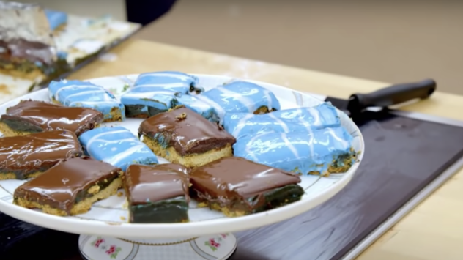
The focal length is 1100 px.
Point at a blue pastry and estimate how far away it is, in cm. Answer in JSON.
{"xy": [300, 150], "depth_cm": 77.9}
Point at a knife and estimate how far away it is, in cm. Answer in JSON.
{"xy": [384, 97], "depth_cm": 103.5}
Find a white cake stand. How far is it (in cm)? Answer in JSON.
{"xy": [151, 239], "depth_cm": 77.9}
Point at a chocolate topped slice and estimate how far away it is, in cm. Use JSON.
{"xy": [21, 154], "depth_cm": 79.3}
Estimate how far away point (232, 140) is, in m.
0.813
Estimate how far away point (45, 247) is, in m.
0.835
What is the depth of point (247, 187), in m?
0.735
